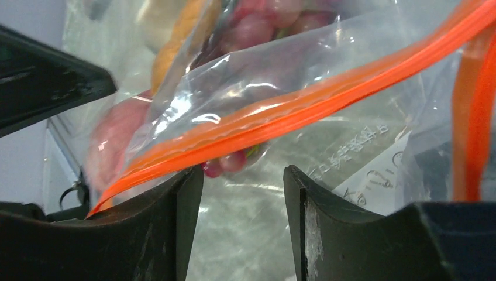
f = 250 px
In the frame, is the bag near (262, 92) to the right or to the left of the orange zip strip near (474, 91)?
left
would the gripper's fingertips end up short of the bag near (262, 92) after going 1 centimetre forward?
Yes.
